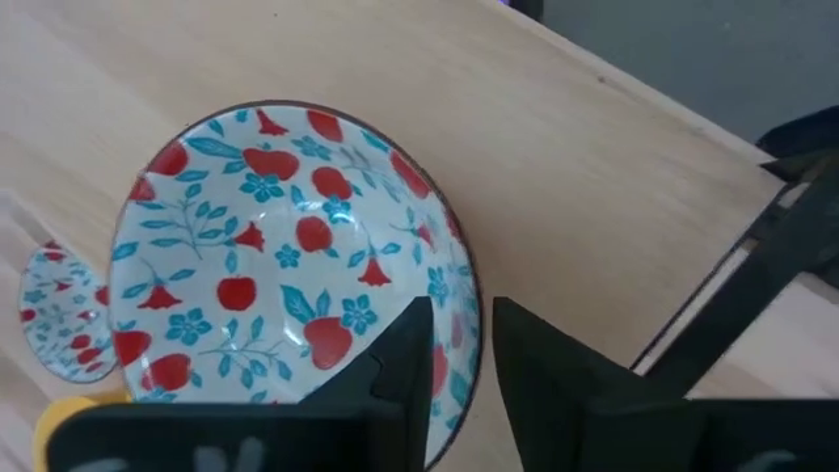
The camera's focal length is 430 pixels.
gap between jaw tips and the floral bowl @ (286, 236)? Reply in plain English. Straight-line range from the fingertips to the floral bowl @ (286, 236): 76 millimetres.
